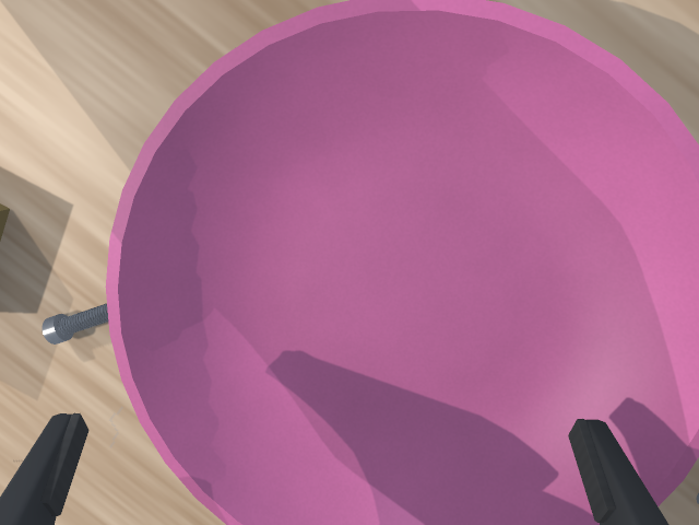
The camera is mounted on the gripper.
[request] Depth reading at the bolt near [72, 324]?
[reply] 159 mm
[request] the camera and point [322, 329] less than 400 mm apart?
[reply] yes
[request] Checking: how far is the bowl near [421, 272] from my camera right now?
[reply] 144 mm
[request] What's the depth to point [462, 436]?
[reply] 151 mm
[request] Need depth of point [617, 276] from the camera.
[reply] 132 mm
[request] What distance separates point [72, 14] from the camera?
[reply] 144 mm
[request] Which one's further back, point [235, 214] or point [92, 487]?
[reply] point [92, 487]
